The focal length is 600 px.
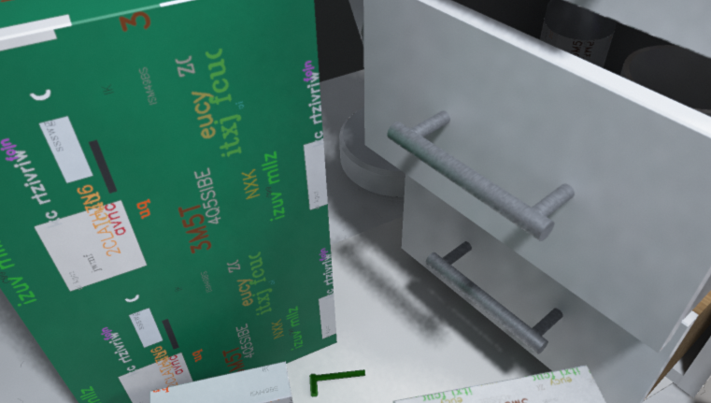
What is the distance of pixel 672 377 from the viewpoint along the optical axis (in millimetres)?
455

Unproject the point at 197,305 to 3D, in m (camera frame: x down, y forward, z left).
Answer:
(0.066, 0.384, 0.101)

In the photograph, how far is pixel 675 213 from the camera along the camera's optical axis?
25.3 centimetres

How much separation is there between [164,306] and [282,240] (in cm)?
8.2

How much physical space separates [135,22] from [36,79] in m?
0.05

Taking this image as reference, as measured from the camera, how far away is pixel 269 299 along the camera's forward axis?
412 mm

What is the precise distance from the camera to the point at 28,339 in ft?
1.63

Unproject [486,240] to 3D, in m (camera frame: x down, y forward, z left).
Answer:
(0.029, 0.436, -0.095)

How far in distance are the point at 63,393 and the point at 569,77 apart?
42.6cm

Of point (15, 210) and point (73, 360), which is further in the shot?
point (73, 360)

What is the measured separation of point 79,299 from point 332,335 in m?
0.20

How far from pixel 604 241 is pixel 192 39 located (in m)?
0.22

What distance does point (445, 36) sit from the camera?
31.0cm

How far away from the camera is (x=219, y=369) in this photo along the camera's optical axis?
438mm

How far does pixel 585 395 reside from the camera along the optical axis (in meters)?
0.26

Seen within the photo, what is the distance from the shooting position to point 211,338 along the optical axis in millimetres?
412

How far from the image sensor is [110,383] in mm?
395

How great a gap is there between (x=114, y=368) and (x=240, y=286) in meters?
0.10

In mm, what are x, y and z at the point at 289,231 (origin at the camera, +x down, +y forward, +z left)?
(19, 378, 42)

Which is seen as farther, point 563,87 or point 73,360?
point 73,360
